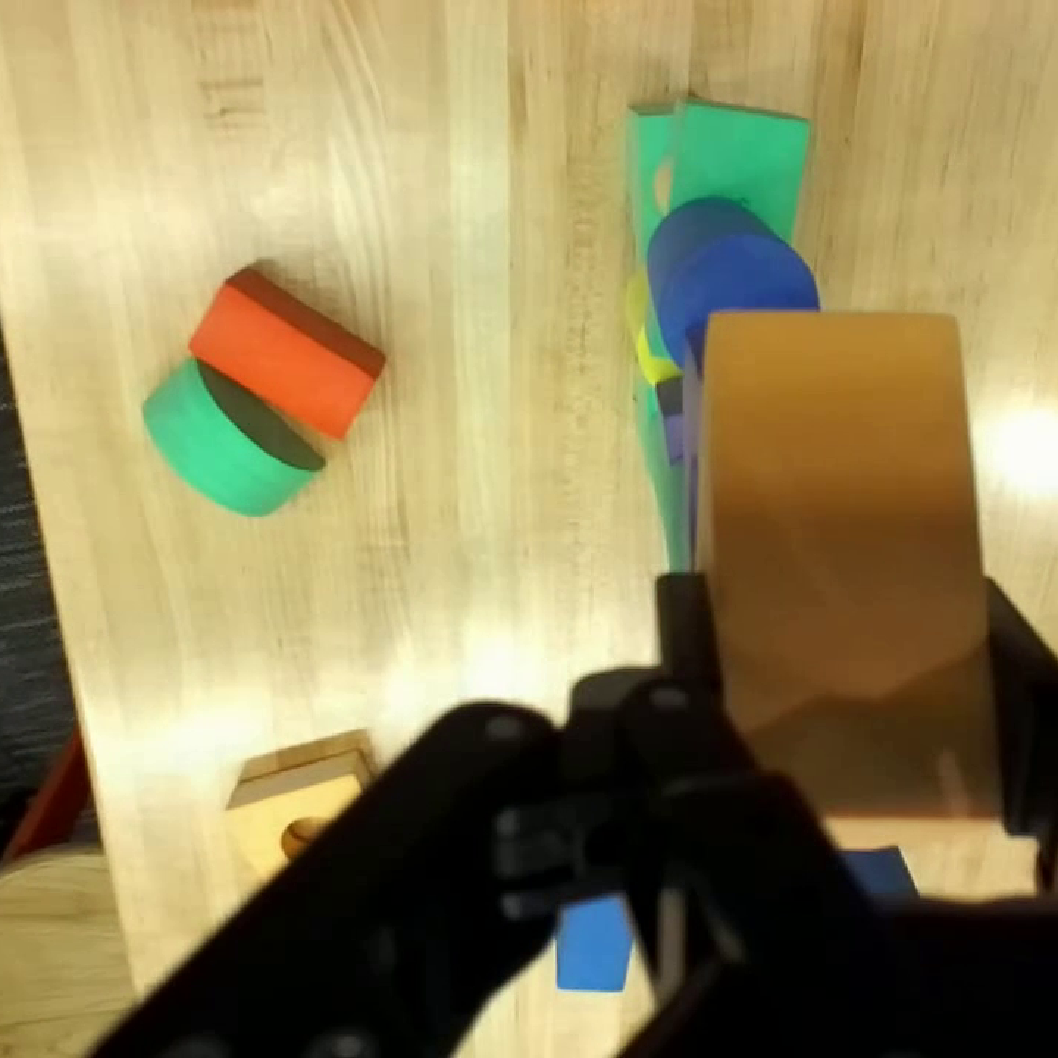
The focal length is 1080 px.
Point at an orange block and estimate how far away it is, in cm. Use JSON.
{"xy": [268, 340], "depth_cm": 47.1}
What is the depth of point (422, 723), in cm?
60.4
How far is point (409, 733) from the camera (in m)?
0.61
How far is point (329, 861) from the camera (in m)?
0.10
